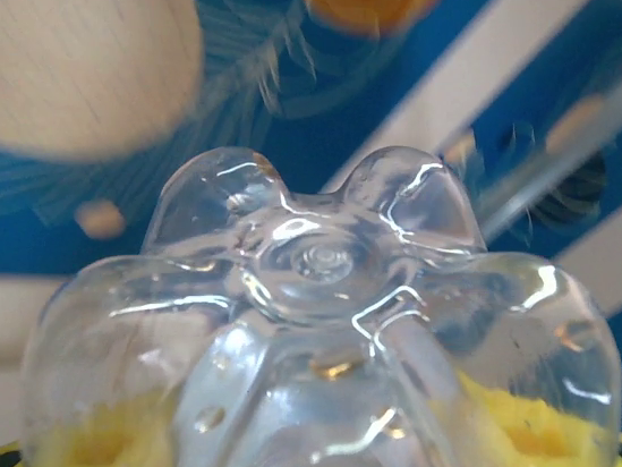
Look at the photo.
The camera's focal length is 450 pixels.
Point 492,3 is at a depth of 419 millimetres.
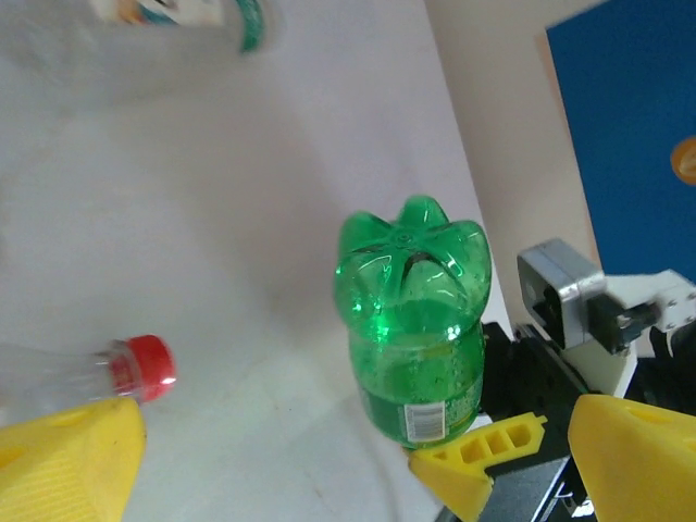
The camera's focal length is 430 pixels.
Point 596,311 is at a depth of 188 millimetres.
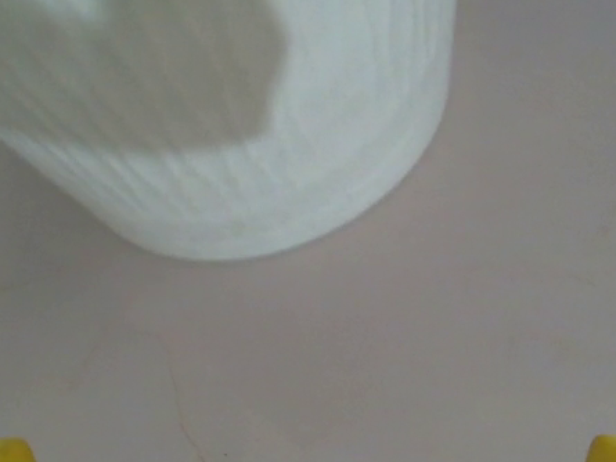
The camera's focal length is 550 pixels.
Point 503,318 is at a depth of 219 millimetres.
